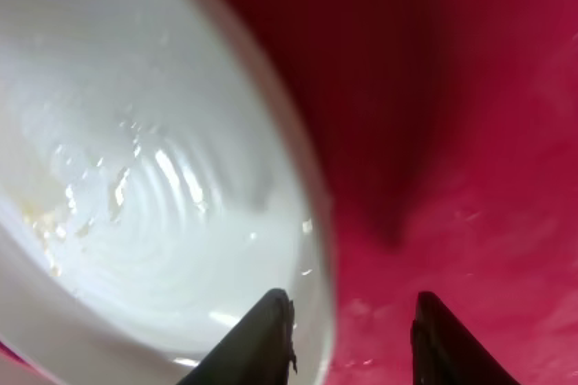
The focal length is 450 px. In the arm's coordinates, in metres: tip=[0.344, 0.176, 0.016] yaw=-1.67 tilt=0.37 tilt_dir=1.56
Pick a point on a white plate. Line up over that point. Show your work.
White plate: pixel (119, 197)
Where the gripper would land: (379, 249)
Gap right in the image ≈ -0.084 m
Gap up in the image ≈ -0.002 m
Image right, in the arm's axes = (cos(yaw), sin(yaw)) = (cos(-1.67), sin(-1.67)) = (-0.099, -0.995)
Image up, in the arm's axes = (-sin(yaw), cos(yaw)) = (0.995, -0.099)
Move = gap right * image right + gap up * image up = -0.084 * (-0.099, -0.995) + (-0.002) * (0.995, -0.099) = (0.006, 0.084) m
Target = tip + move = (0.344, 0.176) + (0.006, 0.084) = (0.350, 0.260) m
Distance to move = sqrt(0.006^2 + 0.084^2) = 0.084 m
Lined up to begin with (within 0.02 m)? 0.084 >= 0.02, so no
